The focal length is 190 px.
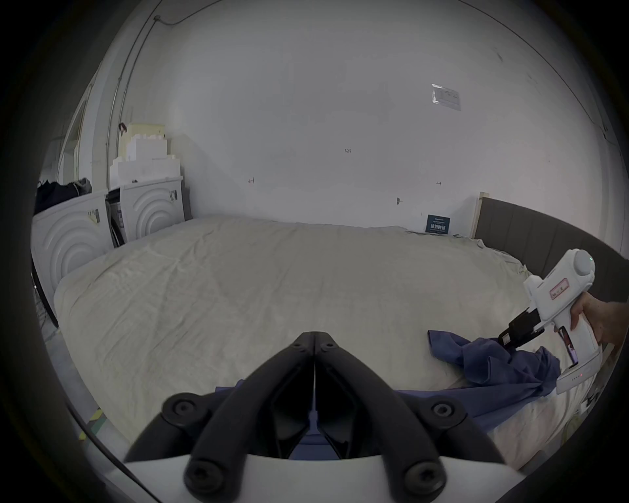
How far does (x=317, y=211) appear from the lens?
1.176m

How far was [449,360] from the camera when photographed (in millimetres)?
234

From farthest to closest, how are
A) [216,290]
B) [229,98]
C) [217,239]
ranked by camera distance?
1. [229,98]
2. [217,239]
3. [216,290]

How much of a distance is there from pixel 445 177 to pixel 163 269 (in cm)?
151.4

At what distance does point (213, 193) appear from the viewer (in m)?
1.257

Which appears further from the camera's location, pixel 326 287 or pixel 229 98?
pixel 229 98

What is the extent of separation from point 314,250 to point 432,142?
102.4cm

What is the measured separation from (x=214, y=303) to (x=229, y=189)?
3.642ft

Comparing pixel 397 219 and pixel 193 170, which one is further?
pixel 193 170

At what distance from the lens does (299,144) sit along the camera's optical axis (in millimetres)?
1041

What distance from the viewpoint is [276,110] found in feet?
3.181

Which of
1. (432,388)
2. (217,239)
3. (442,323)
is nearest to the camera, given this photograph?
(432,388)

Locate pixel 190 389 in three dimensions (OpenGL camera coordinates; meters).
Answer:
(-0.183, -0.202, -0.180)

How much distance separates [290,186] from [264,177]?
193 millimetres

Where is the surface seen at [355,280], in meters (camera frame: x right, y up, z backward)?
(0.110, -0.078, -0.490)

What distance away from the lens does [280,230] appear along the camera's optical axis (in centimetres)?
91.5

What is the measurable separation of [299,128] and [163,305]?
3.786 feet

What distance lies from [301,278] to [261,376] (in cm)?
43.0

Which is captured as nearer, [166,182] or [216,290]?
[216,290]

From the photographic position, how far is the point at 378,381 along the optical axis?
60 mm

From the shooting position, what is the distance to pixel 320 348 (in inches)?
3.46

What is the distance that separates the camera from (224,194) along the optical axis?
4.088 feet

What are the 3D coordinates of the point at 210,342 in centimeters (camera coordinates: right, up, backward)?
(-18.7, -16.1, -27.3)
